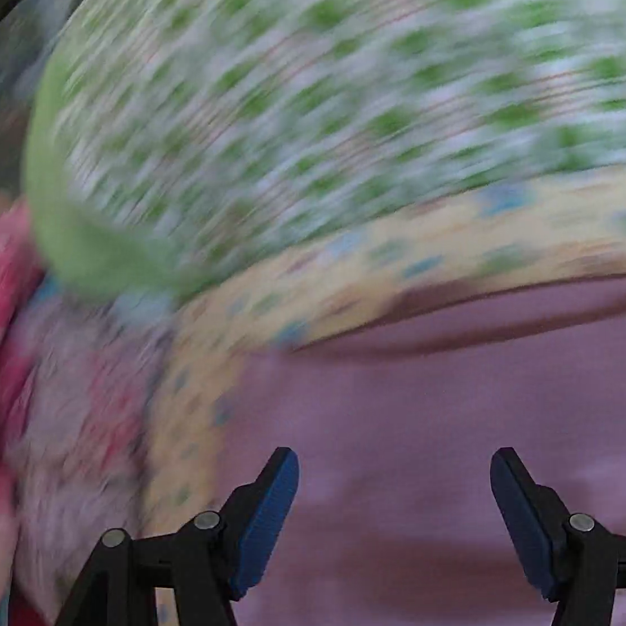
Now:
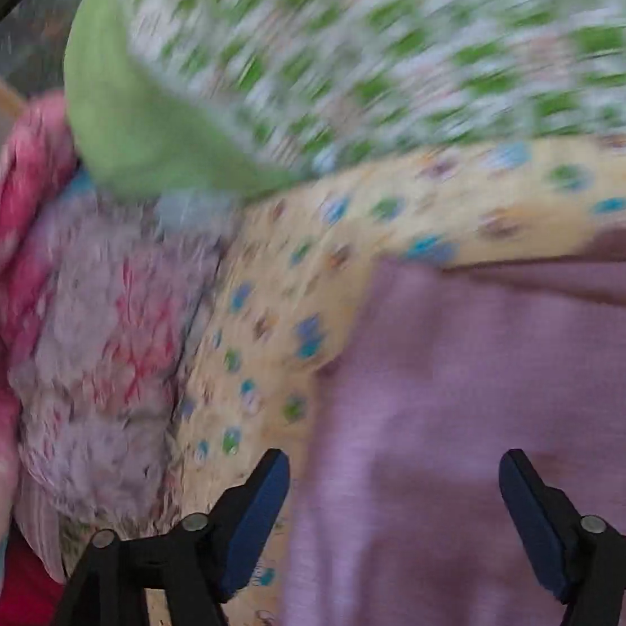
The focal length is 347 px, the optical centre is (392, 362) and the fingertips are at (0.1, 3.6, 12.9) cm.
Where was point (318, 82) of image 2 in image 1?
[206, 206]
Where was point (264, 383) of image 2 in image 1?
[200, 447]
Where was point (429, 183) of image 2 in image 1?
[290, 279]
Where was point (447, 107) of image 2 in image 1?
[296, 214]
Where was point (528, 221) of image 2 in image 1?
[357, 297]
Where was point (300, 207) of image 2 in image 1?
[215, 304]
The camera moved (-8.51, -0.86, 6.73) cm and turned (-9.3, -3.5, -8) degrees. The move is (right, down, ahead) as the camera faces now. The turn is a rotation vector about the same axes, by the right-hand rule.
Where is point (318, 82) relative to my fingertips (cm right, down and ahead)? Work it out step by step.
Match in image 1: (206, 206)
Lens distortion: too large to triangulate
Estimated depth ~ 18.7 cm
Right of the camera ~ -5.4 cm
Down from the camera ~ -20.4 cm
Offset = (right, down, depth) - fingertips = (-5.4, -20.4, 18.7) - (0.1, 3.6, 12.9) = (-5.5, -24.0, 5.8) cm
Between the fingers? no
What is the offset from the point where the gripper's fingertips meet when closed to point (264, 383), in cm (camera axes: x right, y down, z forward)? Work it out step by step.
Match in image 1: (200, 447)
Lens distortion: too large to triangulate
Estimated depth ~ 27.0 cm
Right of the camera ~ -10.4 cm
Down from the camera ~ 1.7 cm
Offset = (right, down, depth) - fingertips = (-10.4, 1.7, 27.0) - (0.1, 3.6, 12.9) = (-10.5, -1.9, 14.1) cm
Between the fingers? no
